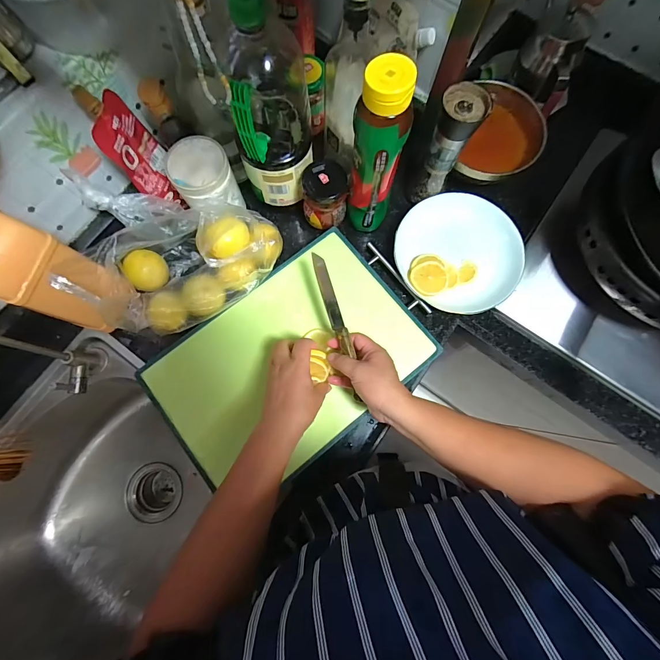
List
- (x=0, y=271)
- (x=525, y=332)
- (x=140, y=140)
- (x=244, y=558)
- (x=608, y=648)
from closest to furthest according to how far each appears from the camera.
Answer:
(x=608, y=648) → (x=244, y=558) → (x=0, y=271) → (x=140, y=140) → (x=525, y=332)

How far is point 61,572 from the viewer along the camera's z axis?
1.954 feet

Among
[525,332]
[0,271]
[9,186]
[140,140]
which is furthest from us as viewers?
[525,332]

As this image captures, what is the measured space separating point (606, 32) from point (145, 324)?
888mm

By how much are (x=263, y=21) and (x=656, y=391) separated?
68.5 cm

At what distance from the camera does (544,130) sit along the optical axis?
1.701 feet

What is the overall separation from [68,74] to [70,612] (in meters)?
0.815

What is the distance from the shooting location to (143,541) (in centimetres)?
64.8

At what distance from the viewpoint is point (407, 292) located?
0.520 metres

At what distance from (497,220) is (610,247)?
15.0 cm

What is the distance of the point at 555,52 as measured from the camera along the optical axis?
20.20 inches

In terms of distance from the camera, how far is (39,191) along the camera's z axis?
0.417 m

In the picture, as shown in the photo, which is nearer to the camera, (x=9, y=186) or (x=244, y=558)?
(x=244, y=558)

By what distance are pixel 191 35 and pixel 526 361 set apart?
0.550 m

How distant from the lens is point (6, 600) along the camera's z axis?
51.8 cm

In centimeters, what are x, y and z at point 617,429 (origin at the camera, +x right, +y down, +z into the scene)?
(42.5, 14.7, 49.2)

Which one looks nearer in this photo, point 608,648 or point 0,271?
point 608,648

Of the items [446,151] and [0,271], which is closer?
[0,271]

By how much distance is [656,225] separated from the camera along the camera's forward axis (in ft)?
1.498

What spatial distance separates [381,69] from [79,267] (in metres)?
0.422

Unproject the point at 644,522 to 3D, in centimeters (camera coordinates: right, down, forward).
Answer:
(23.3, 14.3, 24.8)

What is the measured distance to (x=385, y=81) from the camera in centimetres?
33.3

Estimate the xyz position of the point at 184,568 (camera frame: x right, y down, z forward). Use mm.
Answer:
(-130, 212, 295)
